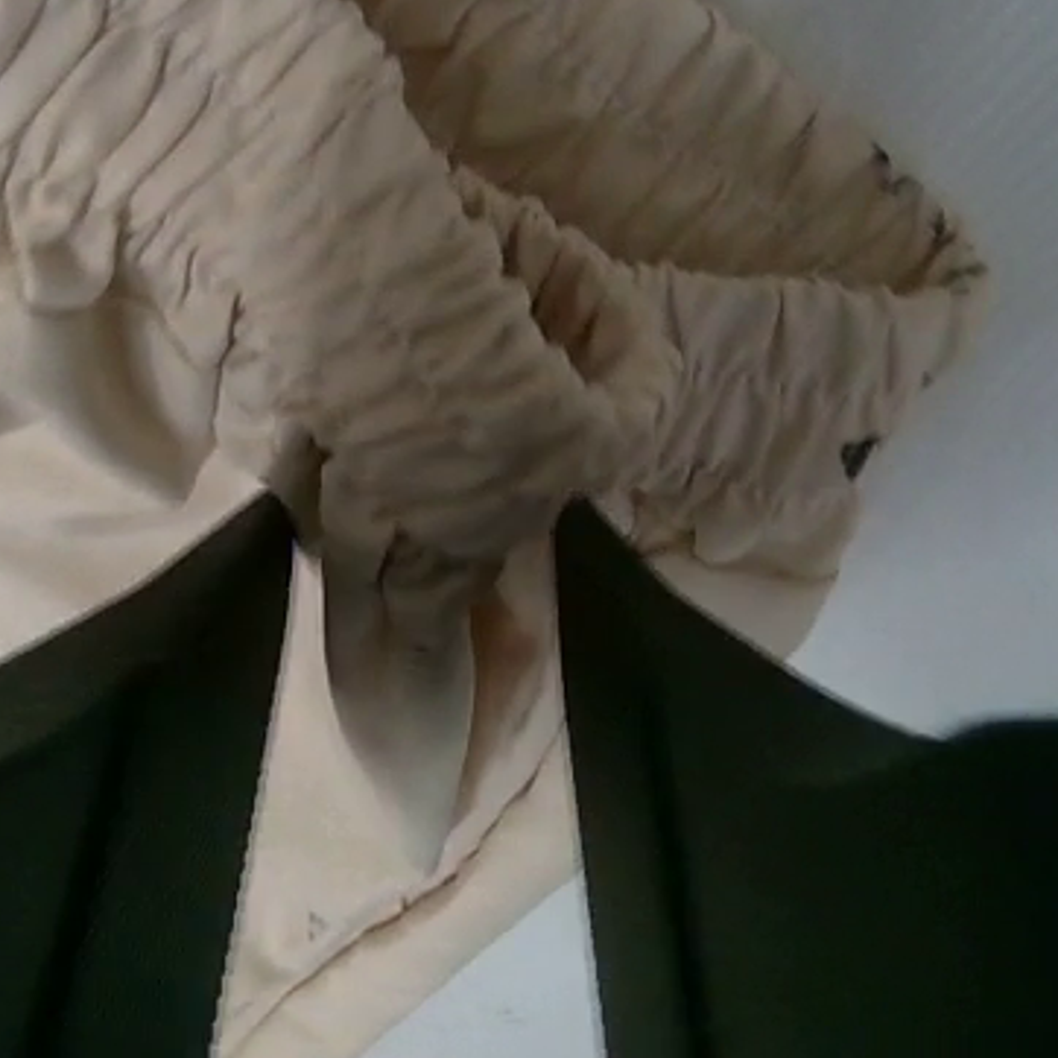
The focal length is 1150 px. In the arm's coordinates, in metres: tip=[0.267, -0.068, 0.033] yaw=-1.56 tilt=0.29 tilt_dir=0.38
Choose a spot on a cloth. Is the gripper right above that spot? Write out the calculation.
Cloth: at (10, 211)
Spot straight below the gripper: (420, 516)
Gap right in the image ≈ -0.041 m
Gap up in the image ≈ 0.046 m
Image right, in the arm's axes = (cos(yaw), sin(yaw)) = (cos(-1.56), sin(-1.56)) = (0.011, -1.000)
Image up, in the arm's axes = (-sin(yaw), cos(yaw)) = (1.000, 0.011)
Move = gap right × image right + gap up × image up = -0.041 × (0.011, -1.000) + 0.046 × (1.000, 0.011) = (0.046, 0.042) m
Goal = tip + move = (0.267, -0.068) + (0.046, 0.042) = (0.313, -0.026) m
Distance to move = √(0.046² + 0.042²) = 0.062 m
Lined up (within 0.02 m)? 0.062 ≥ 0.02, so no
